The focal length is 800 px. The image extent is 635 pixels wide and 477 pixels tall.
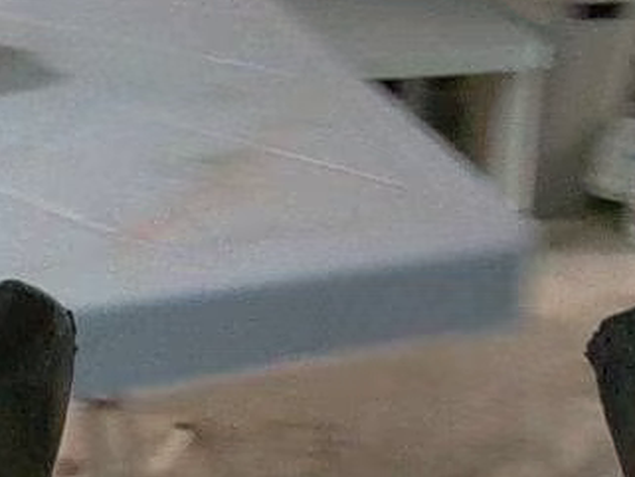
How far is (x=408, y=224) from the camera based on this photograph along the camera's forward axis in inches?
15.41

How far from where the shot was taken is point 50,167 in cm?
44.0

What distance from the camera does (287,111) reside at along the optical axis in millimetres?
519

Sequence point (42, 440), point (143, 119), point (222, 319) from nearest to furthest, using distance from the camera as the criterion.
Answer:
point (42, 440) → point (222, 319) → point (143, 119)

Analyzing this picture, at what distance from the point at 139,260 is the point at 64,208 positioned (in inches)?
2.61

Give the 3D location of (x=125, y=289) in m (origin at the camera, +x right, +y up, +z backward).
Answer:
(-0.081, -0.022, -0.334)

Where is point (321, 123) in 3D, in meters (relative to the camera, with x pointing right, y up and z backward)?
(0.001, 0.070, -0.504)

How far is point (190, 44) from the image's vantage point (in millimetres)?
653

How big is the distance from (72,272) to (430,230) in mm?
166

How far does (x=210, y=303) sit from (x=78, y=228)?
9.0 centimetres

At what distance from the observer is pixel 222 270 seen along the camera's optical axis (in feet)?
1.155

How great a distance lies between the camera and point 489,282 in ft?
1.217

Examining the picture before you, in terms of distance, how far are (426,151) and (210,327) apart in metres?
0.193

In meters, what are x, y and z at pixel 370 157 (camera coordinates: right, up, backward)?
(0.029, 0.045, -0.460)

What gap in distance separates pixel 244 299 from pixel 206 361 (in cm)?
3.0

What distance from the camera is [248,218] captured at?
394mm

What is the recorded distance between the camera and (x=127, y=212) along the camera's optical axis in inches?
15.62

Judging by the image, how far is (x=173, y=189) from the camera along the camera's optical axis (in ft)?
1.378

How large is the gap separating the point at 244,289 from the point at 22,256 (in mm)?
104

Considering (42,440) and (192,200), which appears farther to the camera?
(192,200)

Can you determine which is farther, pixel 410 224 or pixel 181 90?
pixel 181 90

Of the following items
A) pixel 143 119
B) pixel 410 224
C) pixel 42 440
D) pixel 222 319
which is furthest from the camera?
pixel 143 119

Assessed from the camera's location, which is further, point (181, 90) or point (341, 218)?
point (181, 90)
